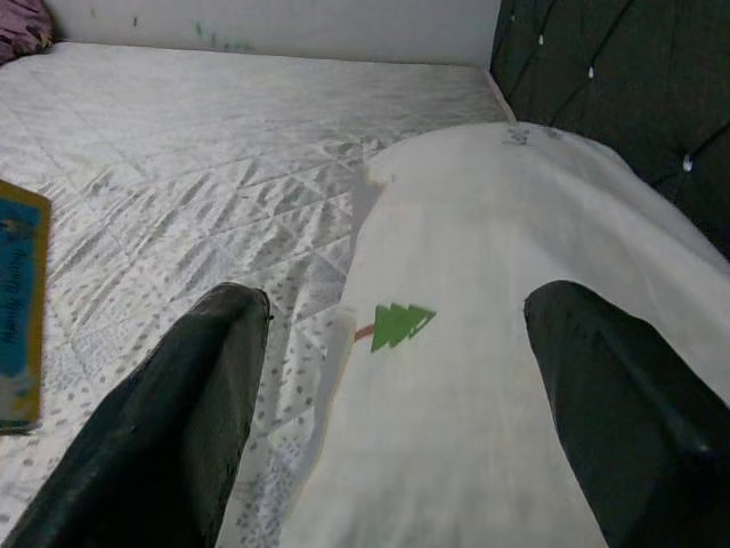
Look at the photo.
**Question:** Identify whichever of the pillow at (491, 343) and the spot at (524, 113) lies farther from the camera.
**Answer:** the spot at (524, 113)

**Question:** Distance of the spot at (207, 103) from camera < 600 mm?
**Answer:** no

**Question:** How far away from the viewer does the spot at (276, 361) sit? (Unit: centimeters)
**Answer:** 46.1 cm

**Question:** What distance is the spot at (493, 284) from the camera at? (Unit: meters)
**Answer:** 0.310 m

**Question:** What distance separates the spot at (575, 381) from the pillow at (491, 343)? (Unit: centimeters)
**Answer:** 19.9 cm

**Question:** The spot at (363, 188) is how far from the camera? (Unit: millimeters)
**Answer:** 563 mm

